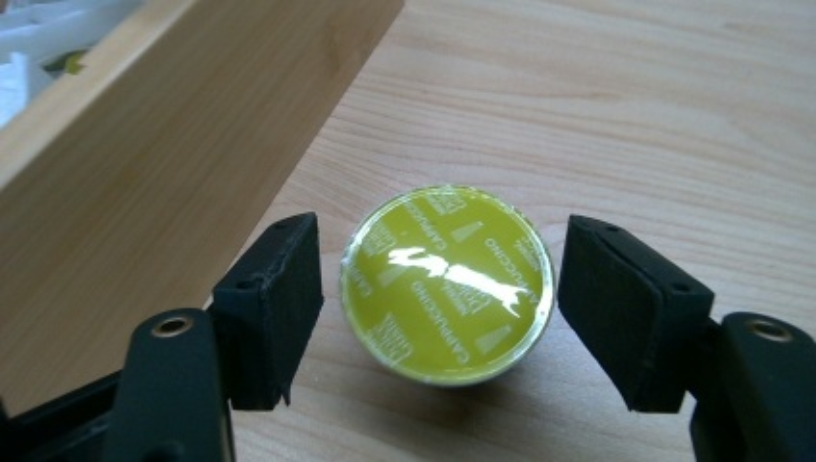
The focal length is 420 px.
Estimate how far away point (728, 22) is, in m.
0.195
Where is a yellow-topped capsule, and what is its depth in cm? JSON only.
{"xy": [447, 283], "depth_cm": 10.3}
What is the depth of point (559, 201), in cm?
15.4
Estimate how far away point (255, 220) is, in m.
0.154
